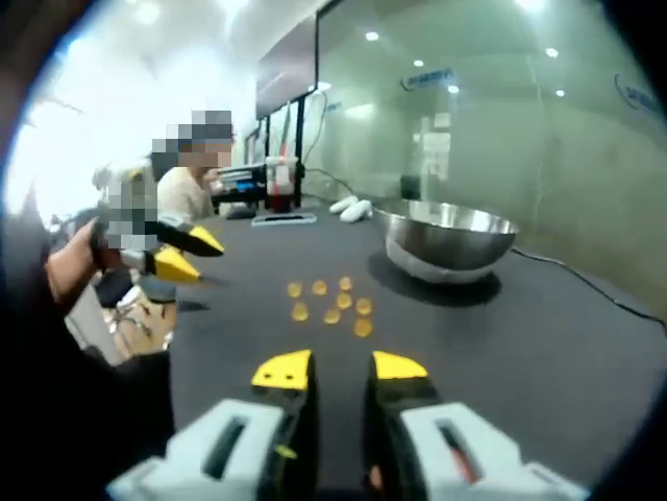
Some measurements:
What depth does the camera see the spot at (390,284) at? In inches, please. 10.7 in
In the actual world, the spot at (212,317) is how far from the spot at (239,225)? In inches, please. 15.6 in
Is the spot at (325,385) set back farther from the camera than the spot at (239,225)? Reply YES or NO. NO
